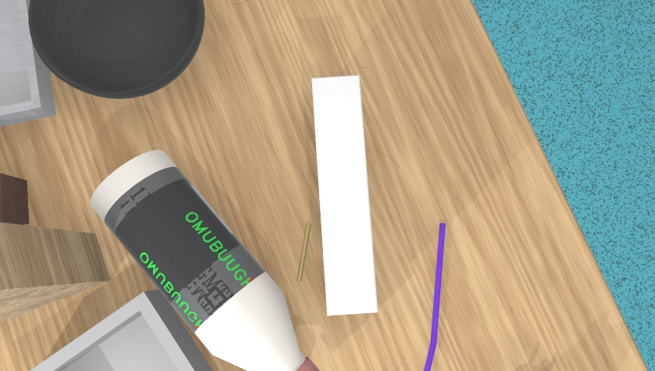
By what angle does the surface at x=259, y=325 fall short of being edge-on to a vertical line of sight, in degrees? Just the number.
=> 60
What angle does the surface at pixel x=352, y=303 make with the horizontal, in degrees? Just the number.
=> 0
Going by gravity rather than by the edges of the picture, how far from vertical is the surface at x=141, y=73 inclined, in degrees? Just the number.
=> 90
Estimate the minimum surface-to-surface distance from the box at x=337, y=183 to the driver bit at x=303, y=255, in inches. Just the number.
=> 0.3
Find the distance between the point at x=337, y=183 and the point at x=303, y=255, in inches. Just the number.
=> 3.1
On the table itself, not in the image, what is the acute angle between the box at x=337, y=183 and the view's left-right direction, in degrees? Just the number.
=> 86
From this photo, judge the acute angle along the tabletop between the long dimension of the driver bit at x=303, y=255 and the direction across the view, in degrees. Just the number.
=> 80
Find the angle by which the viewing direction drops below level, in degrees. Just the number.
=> 82
